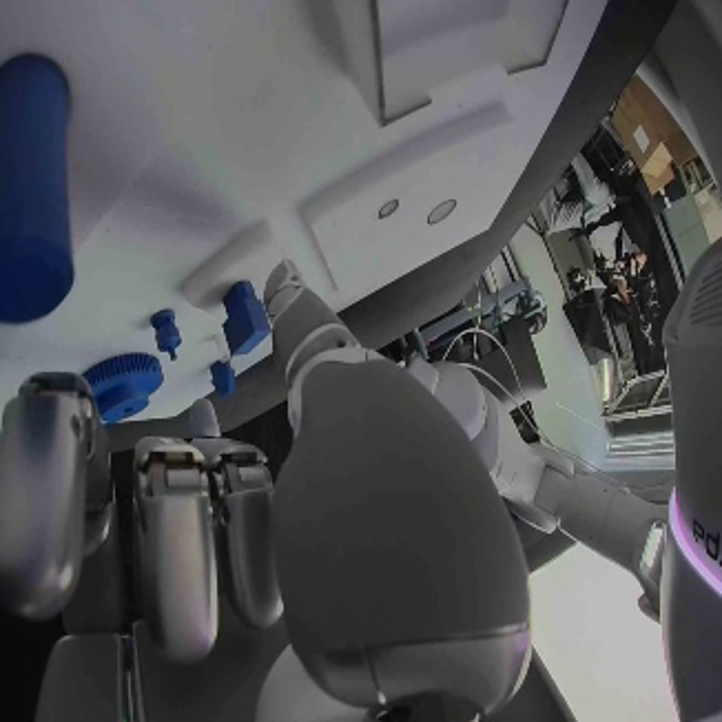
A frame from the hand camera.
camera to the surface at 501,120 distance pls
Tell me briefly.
It's roughly 13.0 centimeters from the lens.

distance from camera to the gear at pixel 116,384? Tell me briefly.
Maybe 13.7 centimeters.

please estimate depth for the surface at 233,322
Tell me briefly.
Around 13.8 centimeters.

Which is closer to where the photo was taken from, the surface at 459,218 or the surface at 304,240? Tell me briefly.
The closer one is the surface at 304,240.

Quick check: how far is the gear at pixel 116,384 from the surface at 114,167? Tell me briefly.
Around 13.1 centimeters.

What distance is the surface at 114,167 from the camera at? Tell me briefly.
5.3 centimeters.

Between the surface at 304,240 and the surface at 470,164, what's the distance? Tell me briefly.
~9.9 centimeters

